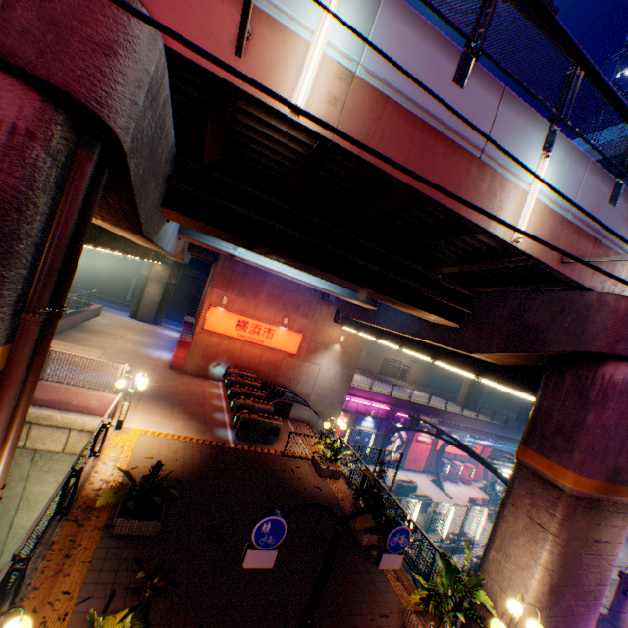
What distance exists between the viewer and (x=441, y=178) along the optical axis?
18.9 ft

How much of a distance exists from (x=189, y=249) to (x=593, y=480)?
23.6 m

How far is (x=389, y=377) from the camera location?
2178 inches

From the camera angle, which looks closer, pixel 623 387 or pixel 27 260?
pixel 27 260

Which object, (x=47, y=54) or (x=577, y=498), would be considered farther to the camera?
(x=577, y=498)

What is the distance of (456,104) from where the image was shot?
563 centimetres

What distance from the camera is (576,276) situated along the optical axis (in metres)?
7.34

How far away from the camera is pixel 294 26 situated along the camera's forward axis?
4582mm

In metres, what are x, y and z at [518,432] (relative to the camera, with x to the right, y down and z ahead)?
(25.04, 14.47, 38.44)

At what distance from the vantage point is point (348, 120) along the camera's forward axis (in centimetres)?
504

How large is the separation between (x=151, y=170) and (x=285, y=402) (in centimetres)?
1504

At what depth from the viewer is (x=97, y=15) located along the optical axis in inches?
126

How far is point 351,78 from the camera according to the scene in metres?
4.97

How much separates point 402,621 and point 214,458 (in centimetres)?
756

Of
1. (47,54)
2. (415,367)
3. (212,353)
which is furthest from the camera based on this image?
(415,367)

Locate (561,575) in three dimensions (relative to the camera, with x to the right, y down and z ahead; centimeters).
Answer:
(586, 619, 743)

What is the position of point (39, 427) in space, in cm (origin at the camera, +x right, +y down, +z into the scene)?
(-978, 404, 1120)

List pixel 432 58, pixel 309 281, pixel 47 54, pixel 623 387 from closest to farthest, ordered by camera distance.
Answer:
pixel 47 54, pixel 432 58, pixel 623 387, pixel 309 281

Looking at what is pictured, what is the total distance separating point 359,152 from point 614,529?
36.1 ft

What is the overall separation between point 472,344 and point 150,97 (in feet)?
33.0

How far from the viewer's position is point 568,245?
712cm

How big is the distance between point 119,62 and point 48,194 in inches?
65.0

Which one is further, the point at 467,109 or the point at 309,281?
the point at 309,281
